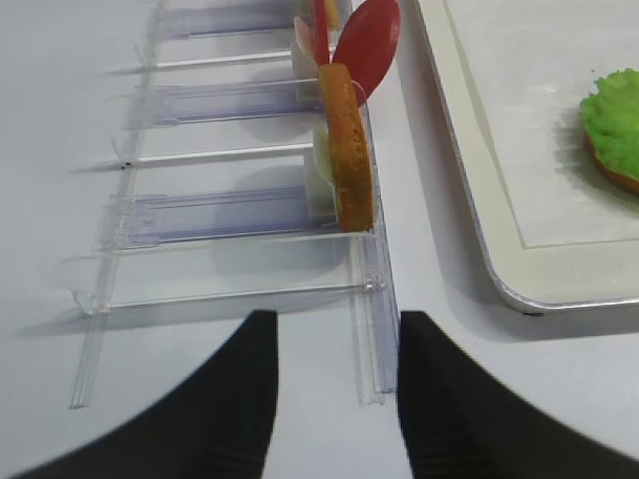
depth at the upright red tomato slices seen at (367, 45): 14 inches
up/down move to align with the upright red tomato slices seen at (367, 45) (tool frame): 2 inches up
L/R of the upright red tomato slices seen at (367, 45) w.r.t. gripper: right
